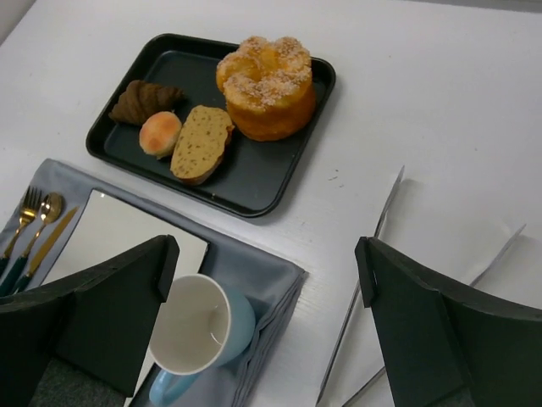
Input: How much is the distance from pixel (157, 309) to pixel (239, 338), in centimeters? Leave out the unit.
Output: 18.2
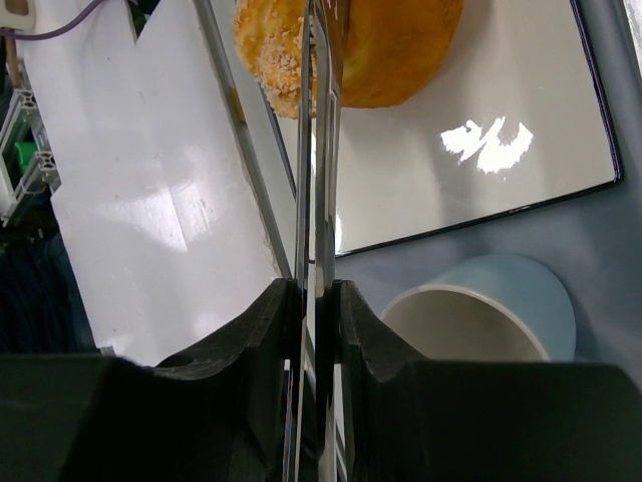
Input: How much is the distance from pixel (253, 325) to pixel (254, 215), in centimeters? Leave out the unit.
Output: 29.6
